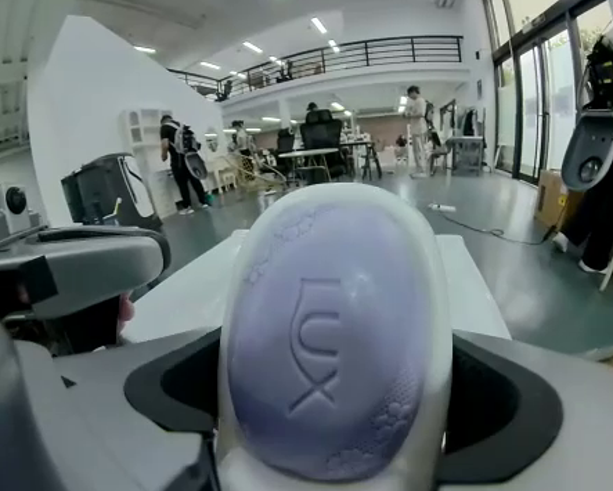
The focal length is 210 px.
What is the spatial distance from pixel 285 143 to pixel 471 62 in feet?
15.828

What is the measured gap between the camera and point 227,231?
2.229m

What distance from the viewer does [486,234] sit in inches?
50.20

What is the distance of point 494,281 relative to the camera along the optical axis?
864mm

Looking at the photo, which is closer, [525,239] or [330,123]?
[525,239]

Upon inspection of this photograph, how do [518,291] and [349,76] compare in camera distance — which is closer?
[518,291]

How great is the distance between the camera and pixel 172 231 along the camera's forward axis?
253.5 centimetres

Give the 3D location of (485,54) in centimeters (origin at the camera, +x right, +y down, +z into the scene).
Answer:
(361.8, -401.0, 237.6)

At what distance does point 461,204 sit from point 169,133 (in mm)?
3971

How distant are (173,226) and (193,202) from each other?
25.91 inches

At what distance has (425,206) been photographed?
6.503ft

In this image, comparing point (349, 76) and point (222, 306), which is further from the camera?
point (349, 76)

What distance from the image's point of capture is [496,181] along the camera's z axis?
101.21 inches

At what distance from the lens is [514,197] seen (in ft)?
6.077

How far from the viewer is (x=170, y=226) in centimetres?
278.6

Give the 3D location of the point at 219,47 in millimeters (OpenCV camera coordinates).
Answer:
(-2923, -5939, 4728)

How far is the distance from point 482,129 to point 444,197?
295.3 centimetres

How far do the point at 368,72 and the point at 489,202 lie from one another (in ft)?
15.193

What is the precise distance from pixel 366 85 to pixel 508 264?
5546mm

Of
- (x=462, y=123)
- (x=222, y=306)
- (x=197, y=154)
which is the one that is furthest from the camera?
(x=462, y=123)

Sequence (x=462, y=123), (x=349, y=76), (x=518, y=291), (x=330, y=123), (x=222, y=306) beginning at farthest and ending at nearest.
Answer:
(x=349, y=76)
(x=462, y=123)
(x=330, y=123)
(x=518, y=291)
(x=222, y=306)

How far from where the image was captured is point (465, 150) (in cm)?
323.1

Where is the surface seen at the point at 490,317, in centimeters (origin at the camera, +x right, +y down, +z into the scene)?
(24.3, 10.4, 21.3)
